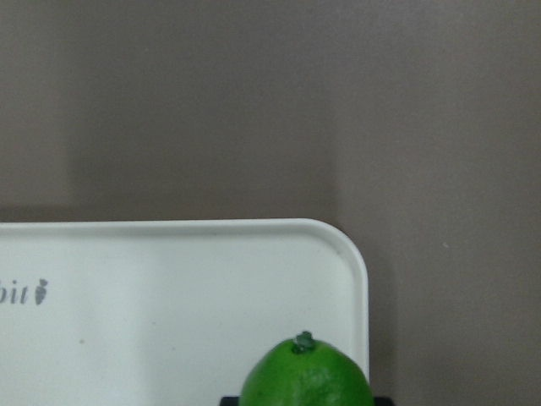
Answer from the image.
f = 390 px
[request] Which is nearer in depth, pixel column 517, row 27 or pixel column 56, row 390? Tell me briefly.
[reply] Should be pixel column 517, row 27.
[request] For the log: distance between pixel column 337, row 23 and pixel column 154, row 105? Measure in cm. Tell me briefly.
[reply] I'd say 10.9 cm.
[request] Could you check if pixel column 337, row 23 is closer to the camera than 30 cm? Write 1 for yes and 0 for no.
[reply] 1
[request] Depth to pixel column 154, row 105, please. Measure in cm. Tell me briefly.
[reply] Somewhere near 21.9 cm.
